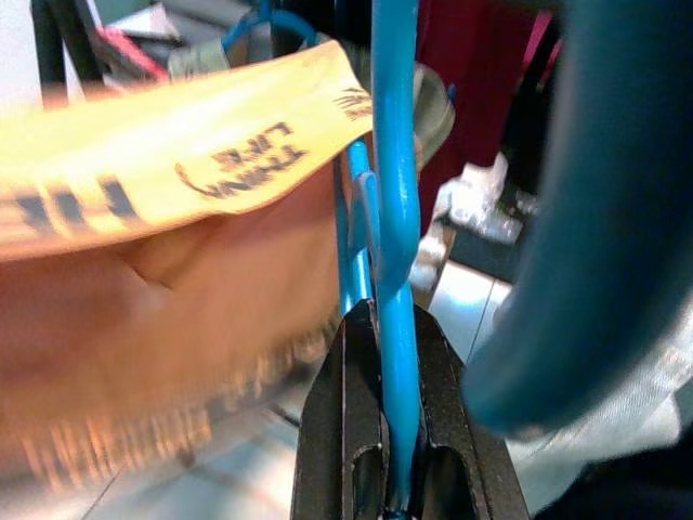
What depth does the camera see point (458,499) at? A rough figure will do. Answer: 6 cm.
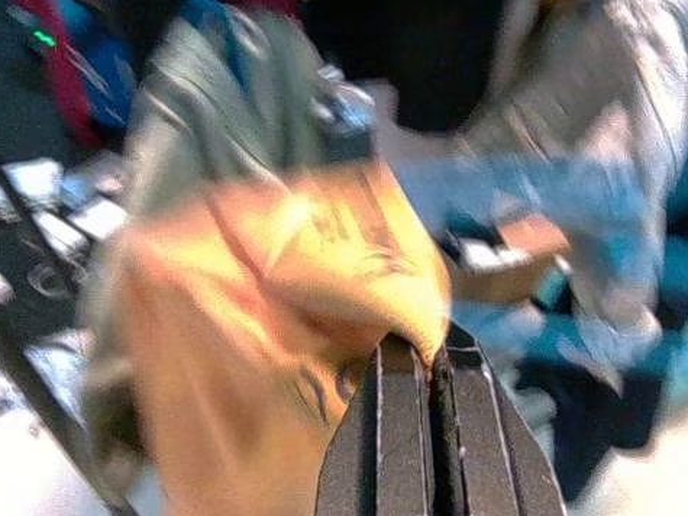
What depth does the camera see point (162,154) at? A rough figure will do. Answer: 29 cm.
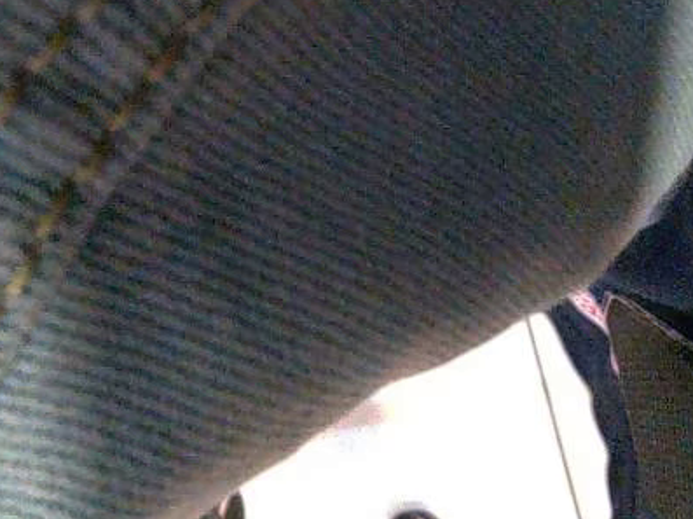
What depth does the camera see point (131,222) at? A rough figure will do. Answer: 6 cm.
